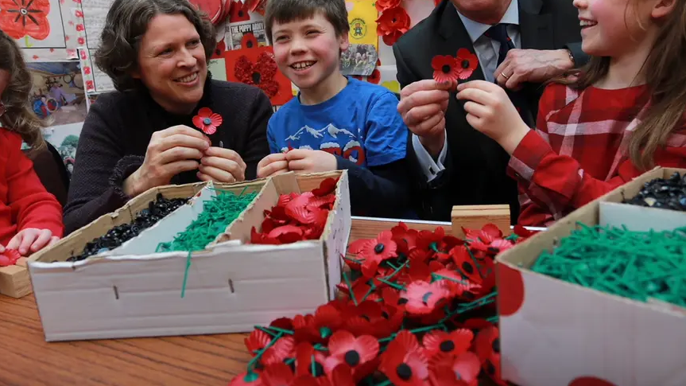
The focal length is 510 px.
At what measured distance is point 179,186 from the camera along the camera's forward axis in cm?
107

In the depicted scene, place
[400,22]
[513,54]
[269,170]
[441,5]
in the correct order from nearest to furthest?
[269,170]
[513,54]
[441,5]
[400,22]

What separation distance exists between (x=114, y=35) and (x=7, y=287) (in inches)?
36.4

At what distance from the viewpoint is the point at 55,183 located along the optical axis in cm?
175

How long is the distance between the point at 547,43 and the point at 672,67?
0.54m

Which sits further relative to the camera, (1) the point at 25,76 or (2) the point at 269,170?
(1) the point at 25,76

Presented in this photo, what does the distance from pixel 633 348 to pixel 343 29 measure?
1448 millimetres

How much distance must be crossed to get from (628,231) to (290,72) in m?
1.18

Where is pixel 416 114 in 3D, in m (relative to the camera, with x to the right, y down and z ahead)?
(0.17, -0.19, 1.23)

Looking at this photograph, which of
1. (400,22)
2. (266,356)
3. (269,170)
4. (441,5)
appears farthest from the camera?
(400,22)

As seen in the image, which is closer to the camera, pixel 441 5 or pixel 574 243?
pixel 574 243

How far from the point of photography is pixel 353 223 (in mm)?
1147

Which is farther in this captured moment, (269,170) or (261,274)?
(269,170)

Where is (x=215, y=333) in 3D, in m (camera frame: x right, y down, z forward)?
(-0.19, 0.20, 0.72)

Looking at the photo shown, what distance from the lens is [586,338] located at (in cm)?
50

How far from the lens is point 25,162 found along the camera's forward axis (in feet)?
4.82

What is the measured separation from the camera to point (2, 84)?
1.28 m

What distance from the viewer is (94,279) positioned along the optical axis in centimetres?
69

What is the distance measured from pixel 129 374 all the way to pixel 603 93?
1127mm

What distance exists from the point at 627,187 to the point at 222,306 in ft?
2.06

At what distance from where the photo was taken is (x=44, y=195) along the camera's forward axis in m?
1.43

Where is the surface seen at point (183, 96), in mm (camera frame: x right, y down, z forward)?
(-514, -308, 1589)

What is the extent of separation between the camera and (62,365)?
26.1 inches
